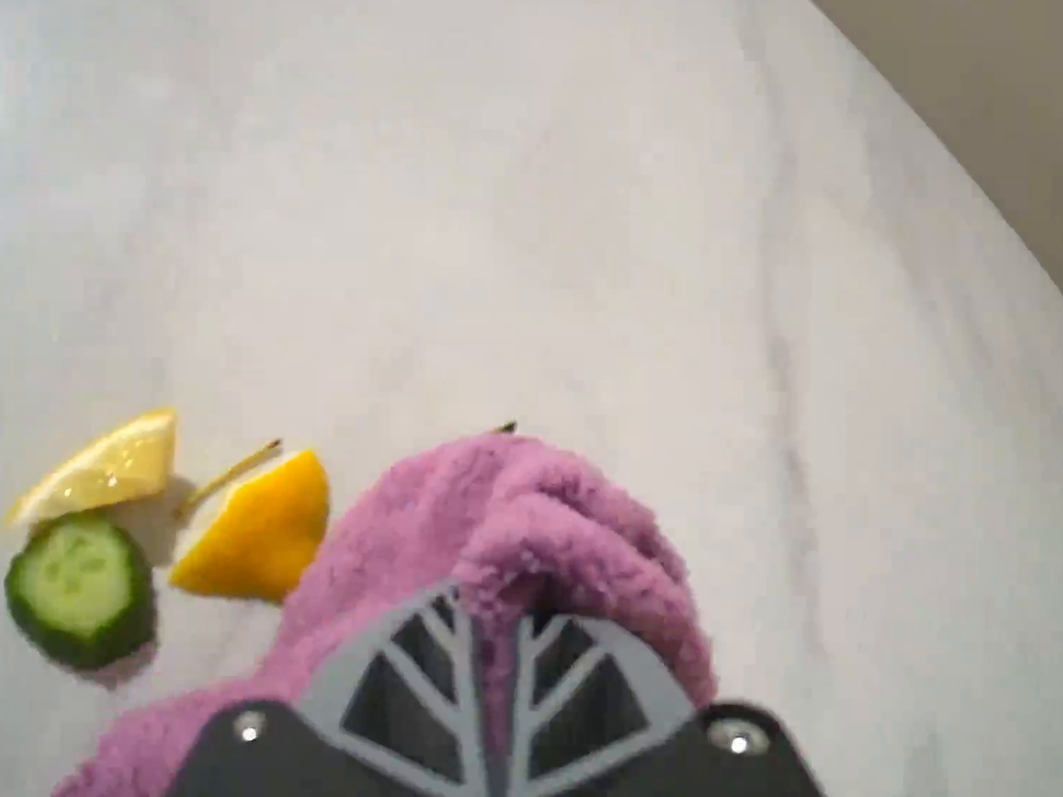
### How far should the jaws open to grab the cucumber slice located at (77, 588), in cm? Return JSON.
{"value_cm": 2.7}

